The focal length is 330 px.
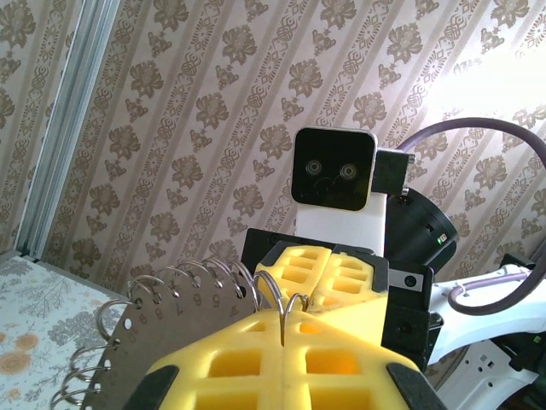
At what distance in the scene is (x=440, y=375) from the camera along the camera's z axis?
0.797 meters

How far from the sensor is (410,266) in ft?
0.585

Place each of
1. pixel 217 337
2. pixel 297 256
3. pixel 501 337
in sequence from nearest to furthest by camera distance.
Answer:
pixel 217 337, pixel 297 256, pixel 501 337

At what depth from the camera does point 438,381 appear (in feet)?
2.630

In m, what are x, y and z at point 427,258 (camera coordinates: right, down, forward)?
(0.111, 0.039, 0.242)

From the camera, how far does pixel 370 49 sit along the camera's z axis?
623mm

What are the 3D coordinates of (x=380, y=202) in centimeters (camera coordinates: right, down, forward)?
(5.6, -0.1, 17.6)

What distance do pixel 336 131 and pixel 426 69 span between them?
0.573 metres

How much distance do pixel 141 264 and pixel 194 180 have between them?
23.4 centimetres

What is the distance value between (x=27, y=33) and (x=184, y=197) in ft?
1.213

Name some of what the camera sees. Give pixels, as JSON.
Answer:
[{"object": "grey plate", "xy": [171, 333]}]

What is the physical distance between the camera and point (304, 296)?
10.7 cm

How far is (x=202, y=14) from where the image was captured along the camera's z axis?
0.618 m

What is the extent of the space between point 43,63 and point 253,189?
43.1cm

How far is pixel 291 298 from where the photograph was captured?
10.3 cm

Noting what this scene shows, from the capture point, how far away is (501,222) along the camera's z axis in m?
0.698

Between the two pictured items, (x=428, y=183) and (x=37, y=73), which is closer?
(x=37, y=73)

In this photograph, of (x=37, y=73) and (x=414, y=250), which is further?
(x=37, y=73)
